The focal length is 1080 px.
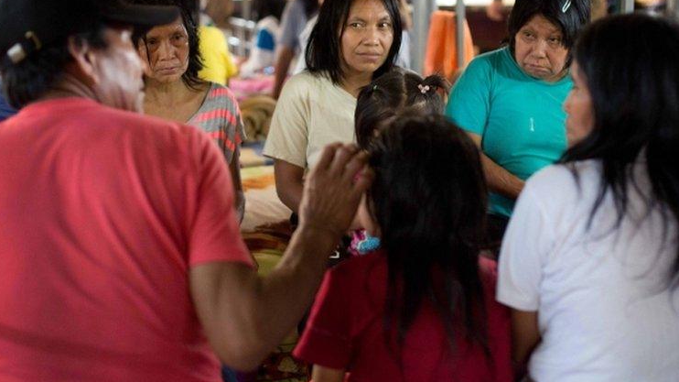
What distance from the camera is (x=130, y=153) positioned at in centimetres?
176

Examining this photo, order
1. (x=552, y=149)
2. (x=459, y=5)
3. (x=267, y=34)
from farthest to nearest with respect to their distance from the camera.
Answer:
(x=267, y=34)
(x=459, y=5)
(x=552, y=149)

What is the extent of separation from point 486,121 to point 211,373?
1.61 metres

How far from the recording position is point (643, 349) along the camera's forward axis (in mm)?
1907

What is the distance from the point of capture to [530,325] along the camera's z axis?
6.75ft

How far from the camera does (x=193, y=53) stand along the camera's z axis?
3.48 meters

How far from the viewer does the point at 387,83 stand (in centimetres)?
293

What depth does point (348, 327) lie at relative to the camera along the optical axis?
6.75ft

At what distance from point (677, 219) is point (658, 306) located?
0.52 feet

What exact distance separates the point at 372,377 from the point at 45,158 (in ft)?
2.46

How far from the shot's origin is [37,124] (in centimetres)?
180

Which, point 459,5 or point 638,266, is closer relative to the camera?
point 638,266

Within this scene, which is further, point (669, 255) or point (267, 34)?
point (267, 34)

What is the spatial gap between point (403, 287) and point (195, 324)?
1.31 ft

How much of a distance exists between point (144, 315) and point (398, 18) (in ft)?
6.07

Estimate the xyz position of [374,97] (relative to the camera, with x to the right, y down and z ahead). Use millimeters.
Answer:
(93, -246, 2859)

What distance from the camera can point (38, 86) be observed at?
187 centimetres

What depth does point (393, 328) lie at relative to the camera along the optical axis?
203 centimetres

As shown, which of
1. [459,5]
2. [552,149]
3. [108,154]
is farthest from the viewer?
[459,5]

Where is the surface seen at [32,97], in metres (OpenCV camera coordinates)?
(-0.53, -0.16, 1.89)

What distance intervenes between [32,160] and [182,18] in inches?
67.6

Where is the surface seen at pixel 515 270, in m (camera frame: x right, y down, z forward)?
(0.32, 0.14, 1.96)

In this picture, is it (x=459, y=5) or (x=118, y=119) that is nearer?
(x=118, y=119)
